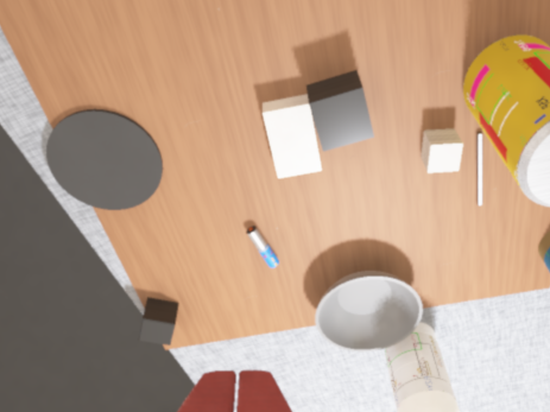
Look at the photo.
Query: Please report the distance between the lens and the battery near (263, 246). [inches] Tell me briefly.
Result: 19.3in from the camera.
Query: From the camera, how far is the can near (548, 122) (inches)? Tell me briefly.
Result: Estimated at 12.1in.
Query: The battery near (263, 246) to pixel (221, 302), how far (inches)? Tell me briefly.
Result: My estimate is 3.5in.
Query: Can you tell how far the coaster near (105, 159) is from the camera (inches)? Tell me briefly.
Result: I'd estimate 17.6in.
